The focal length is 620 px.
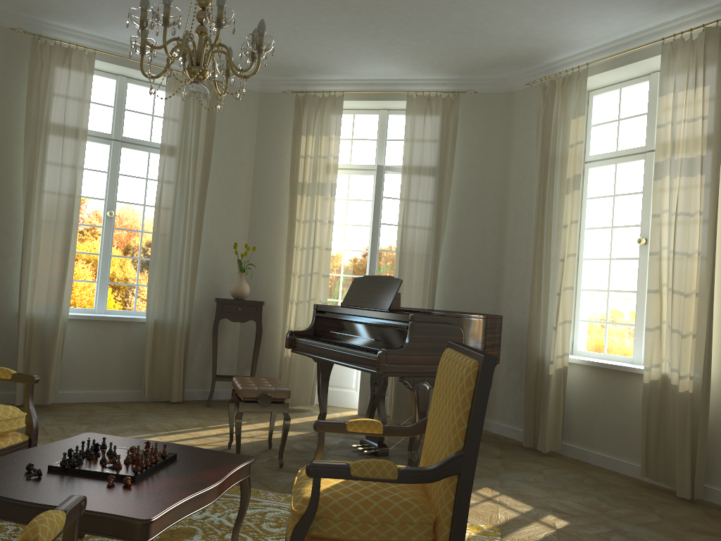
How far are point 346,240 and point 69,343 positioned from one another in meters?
3.07

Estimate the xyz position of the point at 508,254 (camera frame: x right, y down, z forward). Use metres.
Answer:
(1.50, -0.16, 6.32)

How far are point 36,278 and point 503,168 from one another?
4.70 m

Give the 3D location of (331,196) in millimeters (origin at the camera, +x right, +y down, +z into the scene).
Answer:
(-313, -796, 6692)

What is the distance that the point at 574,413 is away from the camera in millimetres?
5471

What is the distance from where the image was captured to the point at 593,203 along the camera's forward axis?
5.89m

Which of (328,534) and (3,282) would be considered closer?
(328,534)

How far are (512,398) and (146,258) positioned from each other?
413 cm

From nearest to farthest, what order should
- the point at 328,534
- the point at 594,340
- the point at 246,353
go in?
the point at 328,534, the point at 594,340, the point at 246,353

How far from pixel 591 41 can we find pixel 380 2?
1.88m

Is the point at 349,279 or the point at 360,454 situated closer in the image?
the point at 360,454

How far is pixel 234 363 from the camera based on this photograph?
7.00 m

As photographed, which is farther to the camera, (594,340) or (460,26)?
(594,340)

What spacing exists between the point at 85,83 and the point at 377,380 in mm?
3965

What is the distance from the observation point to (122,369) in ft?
20.9

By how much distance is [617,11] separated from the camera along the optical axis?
15.8 feet

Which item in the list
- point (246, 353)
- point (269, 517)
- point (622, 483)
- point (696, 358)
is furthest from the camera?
point (246, 353)

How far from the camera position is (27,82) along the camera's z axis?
5.76 m

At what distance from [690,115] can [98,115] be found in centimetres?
555

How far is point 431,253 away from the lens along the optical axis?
644cm

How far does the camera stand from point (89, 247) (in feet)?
21.3

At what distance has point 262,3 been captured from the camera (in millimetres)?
5160

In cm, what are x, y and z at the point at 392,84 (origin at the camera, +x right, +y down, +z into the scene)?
(35, -201, 673)
